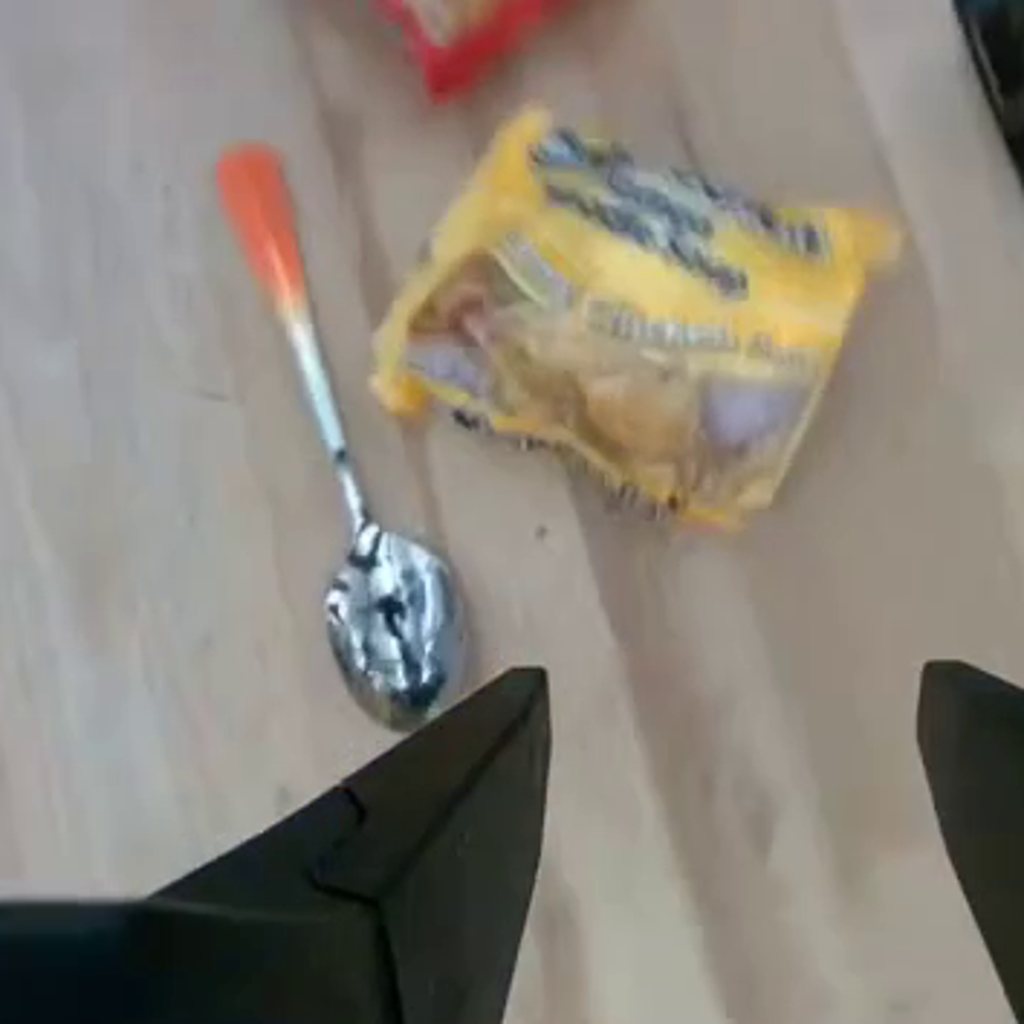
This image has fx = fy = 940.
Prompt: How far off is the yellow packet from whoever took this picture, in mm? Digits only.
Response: 268

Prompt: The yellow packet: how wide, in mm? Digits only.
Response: 125

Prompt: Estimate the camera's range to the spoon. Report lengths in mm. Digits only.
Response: 274

